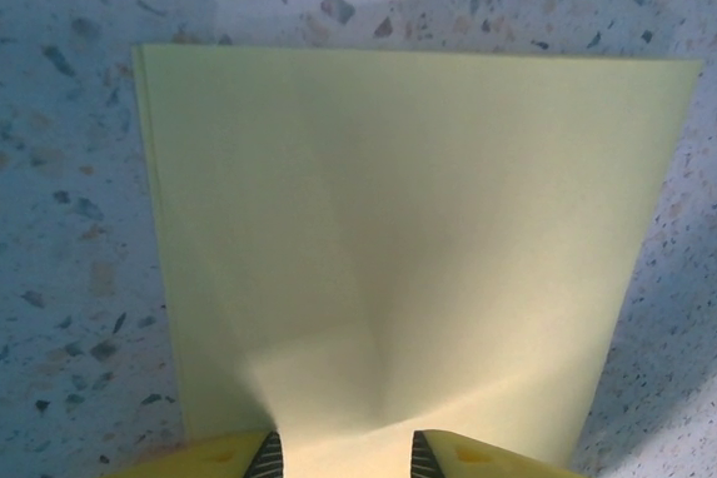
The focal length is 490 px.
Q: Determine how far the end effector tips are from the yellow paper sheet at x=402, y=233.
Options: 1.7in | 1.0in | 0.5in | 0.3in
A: 1.7in
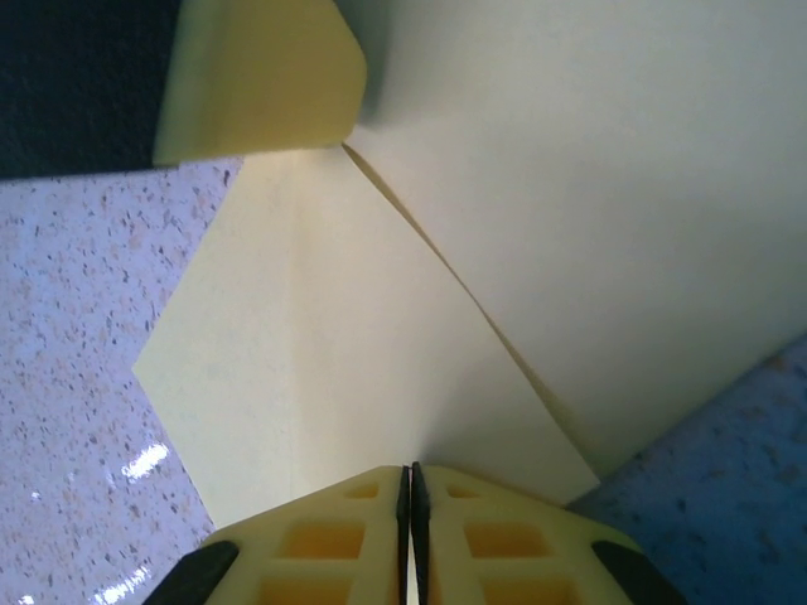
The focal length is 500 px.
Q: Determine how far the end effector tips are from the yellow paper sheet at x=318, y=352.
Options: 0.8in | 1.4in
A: 1.4in
